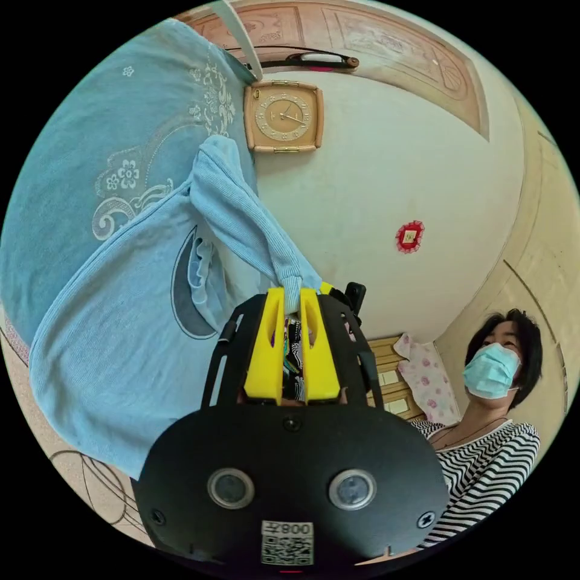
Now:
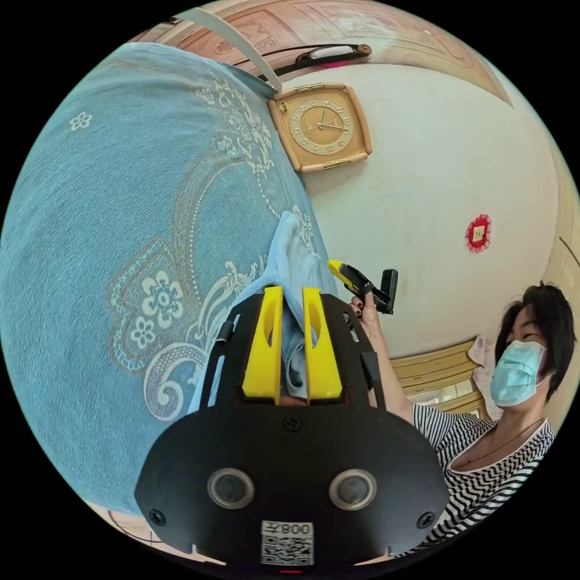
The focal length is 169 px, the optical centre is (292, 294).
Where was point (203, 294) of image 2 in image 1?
[148, 185]
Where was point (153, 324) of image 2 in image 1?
[118, 182]
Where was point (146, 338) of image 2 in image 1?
[112, 185]
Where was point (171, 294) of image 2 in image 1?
[133, 174]
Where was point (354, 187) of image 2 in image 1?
[298, 174]
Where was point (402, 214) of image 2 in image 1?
[337, 205]
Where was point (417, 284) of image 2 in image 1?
[344, 273]
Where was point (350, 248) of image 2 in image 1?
[285, 227]
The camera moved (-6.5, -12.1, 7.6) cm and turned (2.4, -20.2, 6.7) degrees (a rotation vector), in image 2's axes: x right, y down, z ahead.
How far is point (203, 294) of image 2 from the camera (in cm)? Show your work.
Same point in image 1: (148, 185)
Lens distortion: too large to triangulate
Depth by eye ~ 14.4 cm
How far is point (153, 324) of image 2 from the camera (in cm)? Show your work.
Same point in image 1: (118, 182)
Lens distortion: too large to triangulate
Depth by eye ~ 9.4 cm
